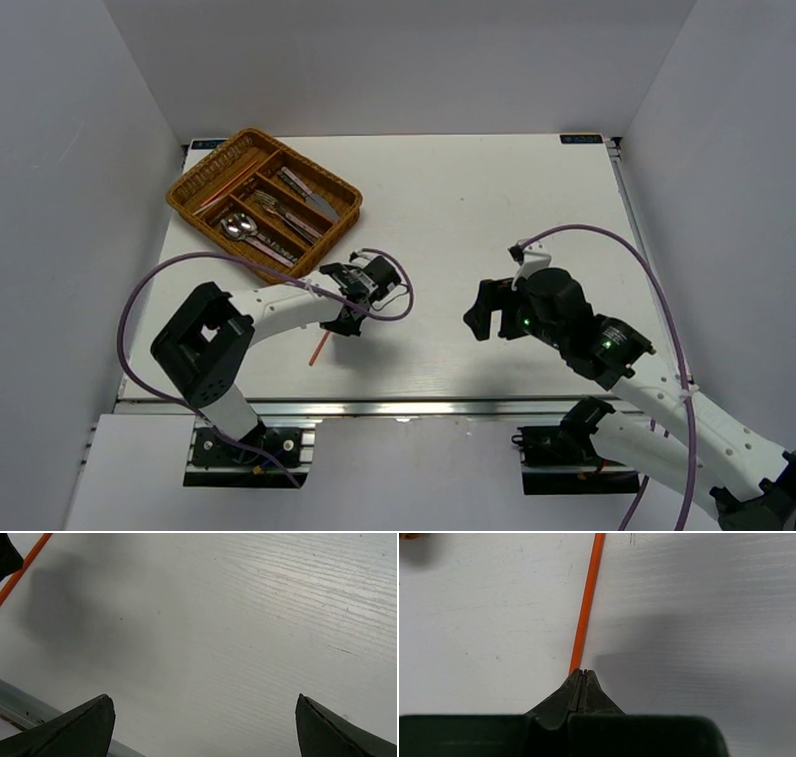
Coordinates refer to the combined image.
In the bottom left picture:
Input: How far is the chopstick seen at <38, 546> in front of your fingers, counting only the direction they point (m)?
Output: 0.254
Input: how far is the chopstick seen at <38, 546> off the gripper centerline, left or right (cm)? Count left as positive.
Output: 19.5
